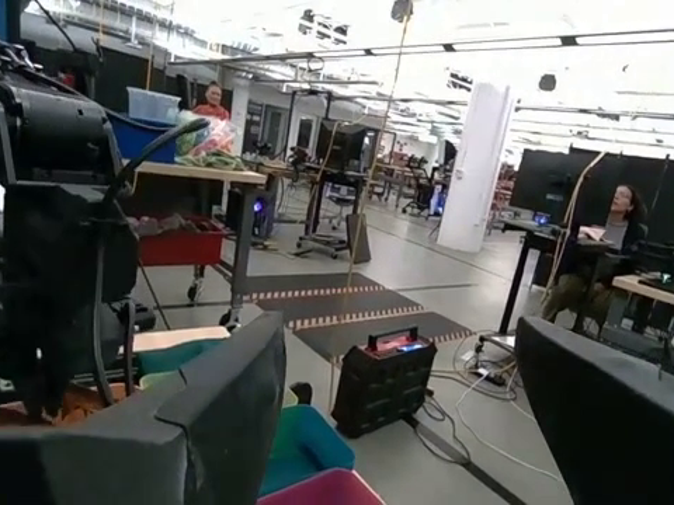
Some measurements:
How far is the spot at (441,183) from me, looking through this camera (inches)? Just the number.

245.3

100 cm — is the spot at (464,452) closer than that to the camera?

Nope.

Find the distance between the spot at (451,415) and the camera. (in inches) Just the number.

101.9

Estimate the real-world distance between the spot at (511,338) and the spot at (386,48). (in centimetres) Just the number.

386.0

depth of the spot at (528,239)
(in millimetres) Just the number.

3476

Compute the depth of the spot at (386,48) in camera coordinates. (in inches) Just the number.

218.4

